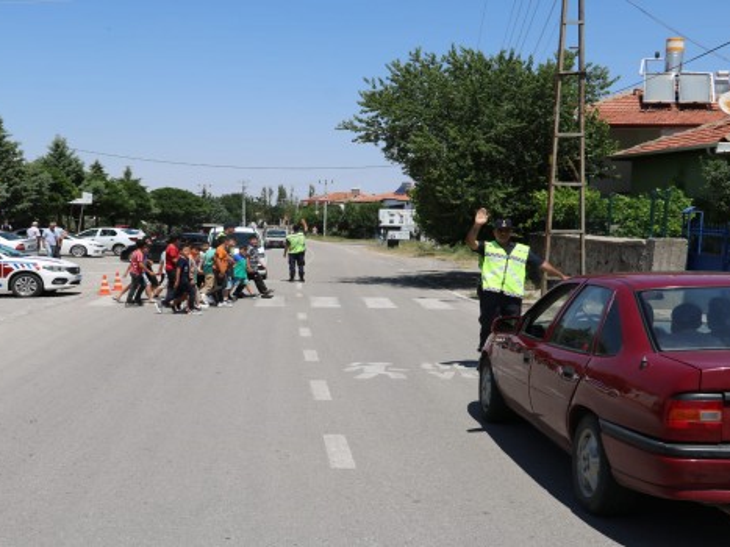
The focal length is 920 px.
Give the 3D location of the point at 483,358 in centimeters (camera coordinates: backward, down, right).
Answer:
(-830, 76, 106)

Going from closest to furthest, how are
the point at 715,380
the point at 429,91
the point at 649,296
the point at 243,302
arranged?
the point at 715,380
the point at 649,296
the point at 243,302
the point at 429,91

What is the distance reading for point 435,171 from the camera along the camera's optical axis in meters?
27.8

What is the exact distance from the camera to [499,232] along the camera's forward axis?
32.2ft

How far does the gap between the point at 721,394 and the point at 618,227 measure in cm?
1979

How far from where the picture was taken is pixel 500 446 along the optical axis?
7125 mm

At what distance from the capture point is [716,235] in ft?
61.1

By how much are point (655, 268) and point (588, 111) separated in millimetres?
10987

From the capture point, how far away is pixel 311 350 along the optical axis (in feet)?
41.6

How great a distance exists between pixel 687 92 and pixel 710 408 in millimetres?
34119

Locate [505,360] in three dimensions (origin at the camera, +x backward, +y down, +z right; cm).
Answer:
(-732, 68, 110)

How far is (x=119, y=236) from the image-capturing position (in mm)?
49789

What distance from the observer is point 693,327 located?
5209 millimetres

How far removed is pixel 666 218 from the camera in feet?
66.0

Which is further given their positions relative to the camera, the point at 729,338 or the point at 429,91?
the point at 429,91

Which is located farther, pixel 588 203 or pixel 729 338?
pixel 588 203

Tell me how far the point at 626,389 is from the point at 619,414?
0.46 feet

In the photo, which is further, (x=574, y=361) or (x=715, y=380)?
(x=574, y=361)

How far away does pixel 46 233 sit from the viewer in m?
35.5

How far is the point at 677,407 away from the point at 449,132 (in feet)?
78.9

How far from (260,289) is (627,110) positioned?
21352 millimetres

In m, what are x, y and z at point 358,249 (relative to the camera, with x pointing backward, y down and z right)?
(-76.35, -2.00, -0.53)

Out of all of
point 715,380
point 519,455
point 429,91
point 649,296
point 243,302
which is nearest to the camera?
point 715,380
